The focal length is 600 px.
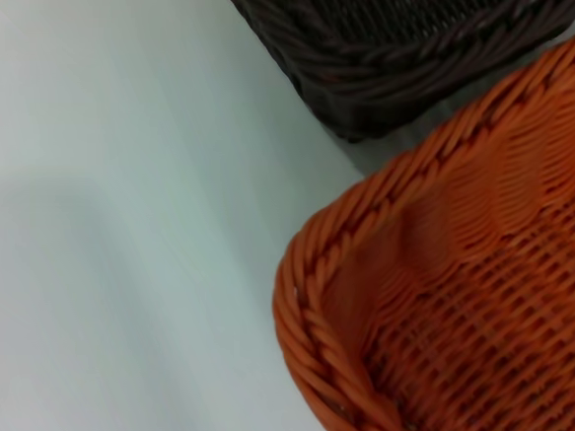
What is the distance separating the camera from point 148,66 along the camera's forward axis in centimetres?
29.2

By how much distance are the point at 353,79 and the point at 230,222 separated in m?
0.096

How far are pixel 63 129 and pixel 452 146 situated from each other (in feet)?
0.586

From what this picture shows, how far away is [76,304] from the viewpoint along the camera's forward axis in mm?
255

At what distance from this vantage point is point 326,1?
30.5 cm

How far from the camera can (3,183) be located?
0.887ft

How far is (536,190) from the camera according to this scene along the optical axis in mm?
254

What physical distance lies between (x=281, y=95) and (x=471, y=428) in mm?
170

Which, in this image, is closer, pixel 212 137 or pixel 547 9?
pixel 547 9

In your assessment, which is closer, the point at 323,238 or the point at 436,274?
the point at 323,238

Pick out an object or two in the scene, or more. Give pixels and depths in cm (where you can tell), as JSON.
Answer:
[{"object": "orange basket", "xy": [440, 303], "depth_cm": 25.1}, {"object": "brown basket", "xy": [410, 45]}]

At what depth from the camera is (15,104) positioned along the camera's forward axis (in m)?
0.283

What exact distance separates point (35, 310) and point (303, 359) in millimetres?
140

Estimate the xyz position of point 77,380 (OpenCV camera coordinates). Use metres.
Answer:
(-0.085, 0.067, 0.245)

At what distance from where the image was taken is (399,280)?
243mm

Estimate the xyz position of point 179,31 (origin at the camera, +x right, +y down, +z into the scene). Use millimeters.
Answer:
(-54, -92, 299)

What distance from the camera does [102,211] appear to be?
268 mm
